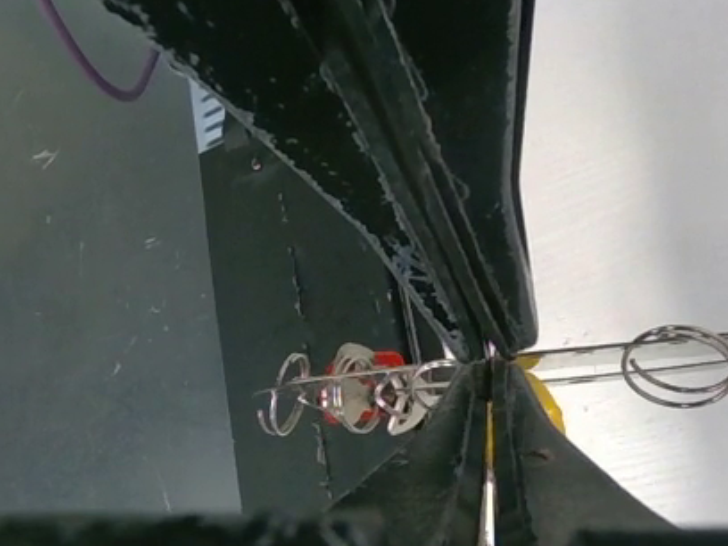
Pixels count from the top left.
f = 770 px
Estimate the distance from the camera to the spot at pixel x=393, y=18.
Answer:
88 millimeters
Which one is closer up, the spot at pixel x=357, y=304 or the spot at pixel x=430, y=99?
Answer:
the spot at pixel x=430, y=99
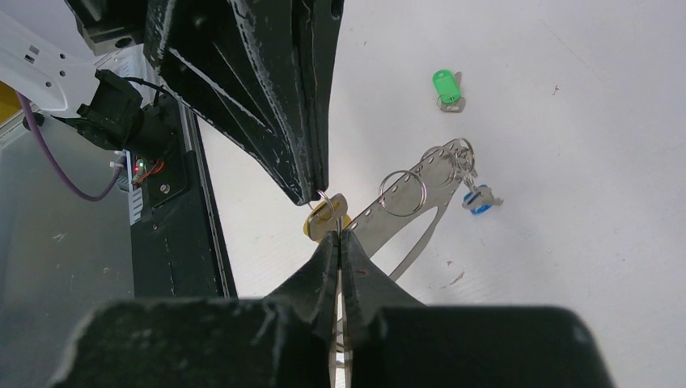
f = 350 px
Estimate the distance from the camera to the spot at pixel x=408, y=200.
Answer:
177 millimeters
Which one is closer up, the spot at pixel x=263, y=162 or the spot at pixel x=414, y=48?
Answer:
the spot at pixel x=263, y=162
